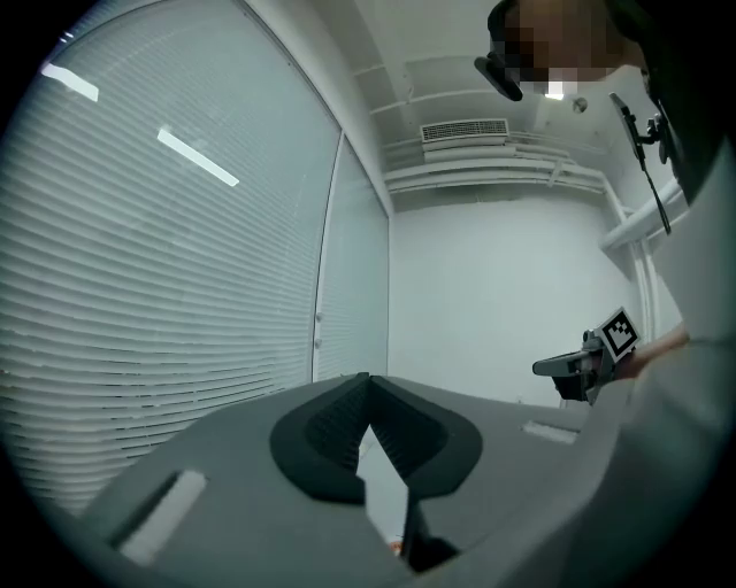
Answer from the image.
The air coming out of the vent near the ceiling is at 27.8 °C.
What's the distance between the point at <454, 242> and the point at <484, 287>? No need to be exact. Say it as you would aloud. sixty-one centimetres
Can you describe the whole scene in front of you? I'm in a white room with a large glass partition and horizontal blinds on the left, and pipes and a vent near the ceiling. Dark gripper jaws are in the foreground, in front of a grey surface. A person with a blurred face is at the upper right, and another handheld device with a black-and-white marker is on the right.
Ranking the point at <254, 391> and the point at <484, 287> by distance from the camera, which comes out farther? the point at <484, 287>
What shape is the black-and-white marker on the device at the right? It is square.
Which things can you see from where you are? I can see dark gripper jaws, a glass partition with blinds, ceiling pipes, a vent, a person, and a device with a black-and-white marker.
Give the depth of the point at <416, 238> relative to the camera. No need to be exact. Say it as you would aloud. one hundred ninety-nine centimetres
Please give distance of the point at <376, 364> from the point at <395, 330>. No need to be exact. Say it as you would aloud. fifty-one centimetres
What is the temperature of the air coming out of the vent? 27.8 °C
